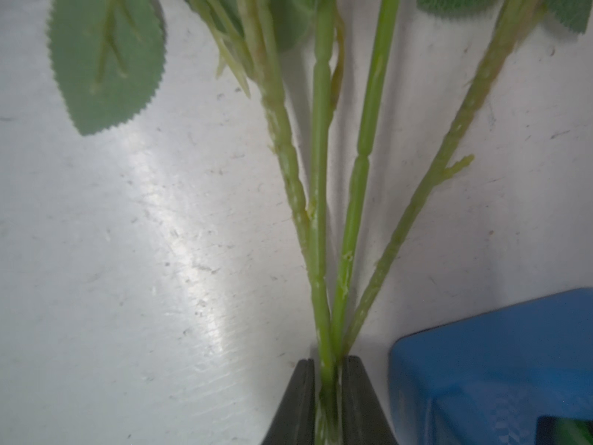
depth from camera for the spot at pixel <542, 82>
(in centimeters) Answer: 9.3cm
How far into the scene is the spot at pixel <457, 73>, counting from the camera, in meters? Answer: 0.087m
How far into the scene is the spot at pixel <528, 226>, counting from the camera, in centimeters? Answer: 10.5cm
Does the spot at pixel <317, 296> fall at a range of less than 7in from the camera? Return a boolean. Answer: True
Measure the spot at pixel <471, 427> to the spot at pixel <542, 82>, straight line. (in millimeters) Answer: 115mm
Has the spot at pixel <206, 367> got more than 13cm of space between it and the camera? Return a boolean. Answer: False
